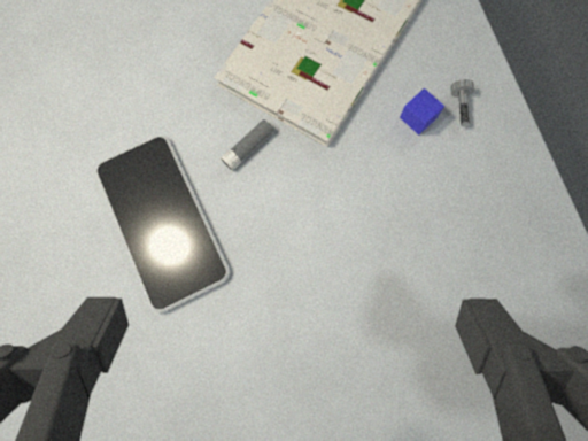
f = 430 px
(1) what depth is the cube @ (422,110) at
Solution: Close to 35 cm.
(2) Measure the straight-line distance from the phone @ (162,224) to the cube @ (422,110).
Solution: The distance is about 23 cm.
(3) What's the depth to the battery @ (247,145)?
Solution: The battery @ (247,145) sits about 36 cm away.
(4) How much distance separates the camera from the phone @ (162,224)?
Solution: Depth: 35 cm.
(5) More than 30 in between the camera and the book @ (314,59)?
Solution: no
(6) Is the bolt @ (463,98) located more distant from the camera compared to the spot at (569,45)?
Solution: no
